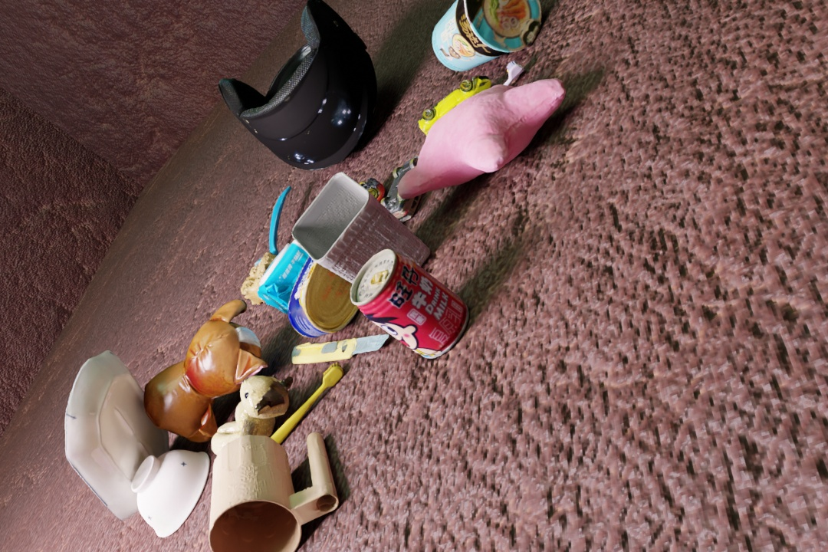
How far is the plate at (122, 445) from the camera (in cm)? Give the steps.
Edges: (104, 352), (124, 518)
True size ≈ 22.4 cm
Apparent size = √((124 − 104)² + (518 − 352)²) = 167 px
Focal length ≈ 700 px
Depth = focal length × true size ÷ apparent size = 700 × 22.4 ÷ 167 = 93.9 cm
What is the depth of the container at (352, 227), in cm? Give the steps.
Edges: (330, 179), (423, 264)
True size ≈ 13.8 cm
Apparent size = √((423 − 330)² + (264 − 179)²) = 126 px
Depth = focal length × true size ÷ apparent size = 700 × 13.8 ÷ 126 = 76.7 cm
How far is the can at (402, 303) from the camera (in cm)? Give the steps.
Edges: (361, 267), (459, 340)
True size ≈ 11.2 cm
Apparent size = √((459 − 361)² + (340 − 267)²) = 122 px
Depth = focal length × true size ÷ apparent size = 700 × 11.2 ÷ 122 = 64.3 cm
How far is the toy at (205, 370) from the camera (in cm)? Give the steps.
Edges: (246, 306), (146, 412)
True size ≈ 19.4 cm
Apparent size = √((246 − 146)² + (412 − 306)²) = 146 px
Depth = focal length × true size ÷ apparent size = 700 × 19.4 ÷ 146 = 93.0 cm
